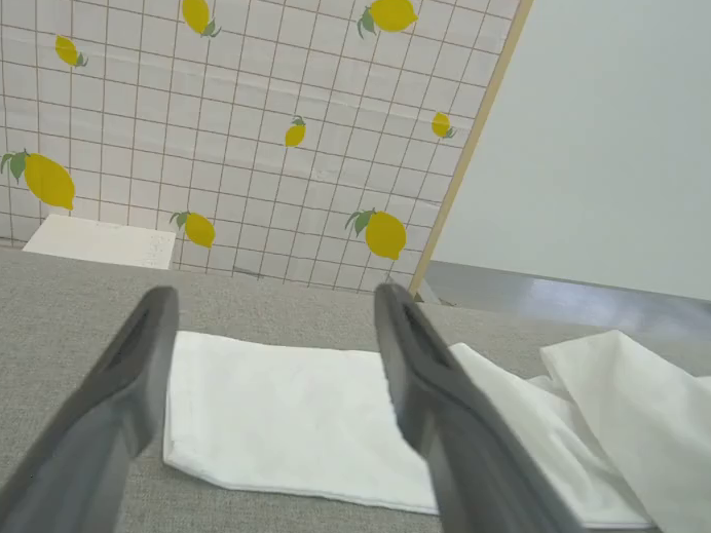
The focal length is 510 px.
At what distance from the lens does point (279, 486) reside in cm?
22.0

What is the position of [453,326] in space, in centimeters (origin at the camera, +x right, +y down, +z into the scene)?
(7.3, 4.6, 41.2)

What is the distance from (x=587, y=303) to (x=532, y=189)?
405 mm

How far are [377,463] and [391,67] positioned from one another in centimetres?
68.5

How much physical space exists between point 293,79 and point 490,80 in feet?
1.03

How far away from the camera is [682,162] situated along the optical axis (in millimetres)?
1229

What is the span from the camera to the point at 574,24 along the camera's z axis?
1014 millimetres

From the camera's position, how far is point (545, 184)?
46.45 inches

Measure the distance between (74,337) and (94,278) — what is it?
7.2 centimetres

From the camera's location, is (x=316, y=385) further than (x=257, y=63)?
No

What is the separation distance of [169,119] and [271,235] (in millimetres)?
268

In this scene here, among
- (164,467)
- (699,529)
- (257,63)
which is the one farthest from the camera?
(257,63)

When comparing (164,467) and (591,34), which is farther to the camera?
(591,34)

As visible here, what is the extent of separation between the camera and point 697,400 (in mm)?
298

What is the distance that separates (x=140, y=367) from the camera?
3.28 inches

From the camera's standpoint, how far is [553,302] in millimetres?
1375

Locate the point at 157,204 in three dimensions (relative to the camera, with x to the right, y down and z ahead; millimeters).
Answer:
(-340, -108, 830)

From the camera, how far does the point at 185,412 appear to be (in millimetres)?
239

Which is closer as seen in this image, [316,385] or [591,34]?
[316,385]

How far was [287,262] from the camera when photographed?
3.081 feet

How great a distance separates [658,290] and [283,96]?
1110 mm

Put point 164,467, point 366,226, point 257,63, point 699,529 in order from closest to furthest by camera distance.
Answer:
point 164,467
point 699,529
point 257,63
point 366,226

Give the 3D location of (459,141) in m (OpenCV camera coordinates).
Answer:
(0.167, -0.209, 0.892)
